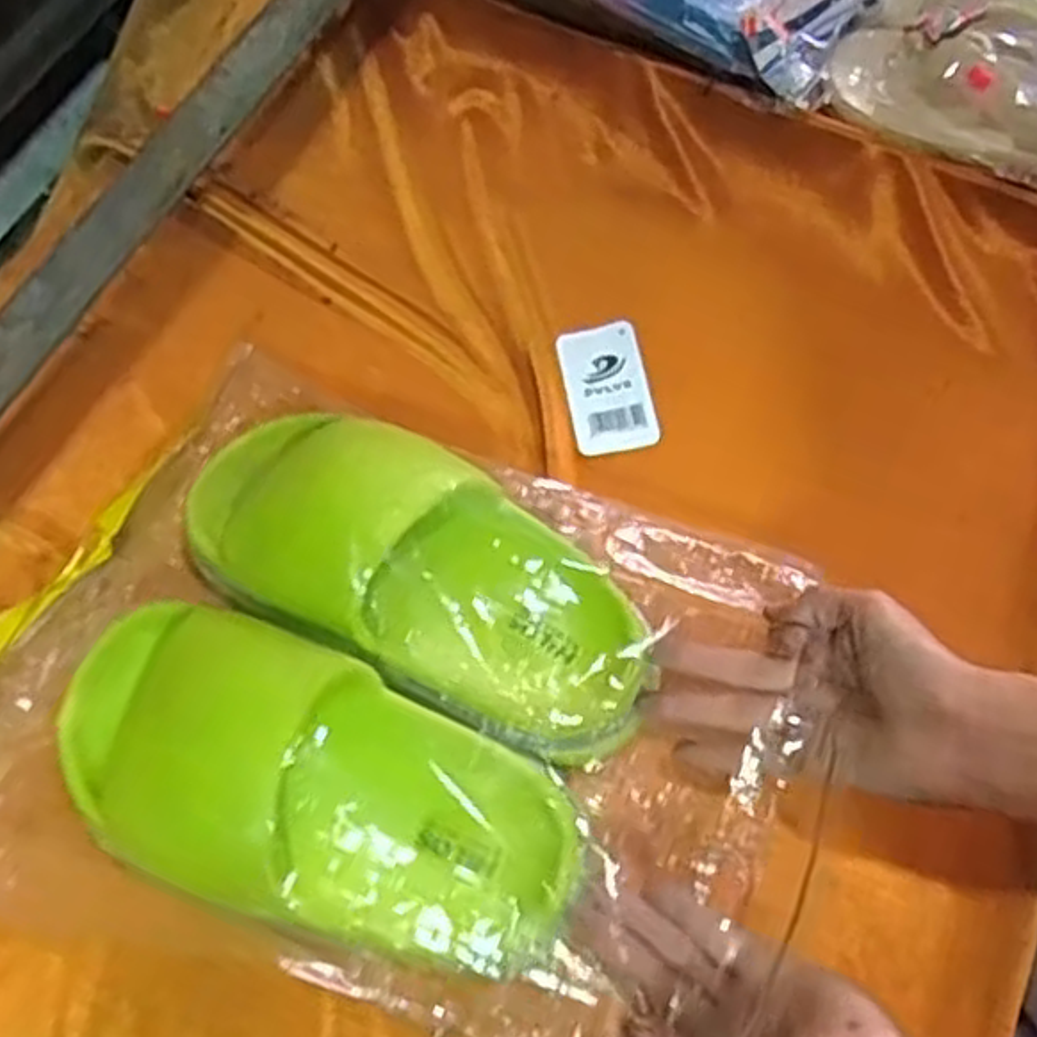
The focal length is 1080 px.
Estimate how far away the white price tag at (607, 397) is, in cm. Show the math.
Endpoints: (592, 327), (622, 453)
Real size: about 7.2 cm
Size in pixels = sqrt((622 - 592)^2 + (453 - 327)^2) = 130 px
Depth = focal length * real size / size in pixels = 1080 * 7.2 / 130 = 59.8 cm
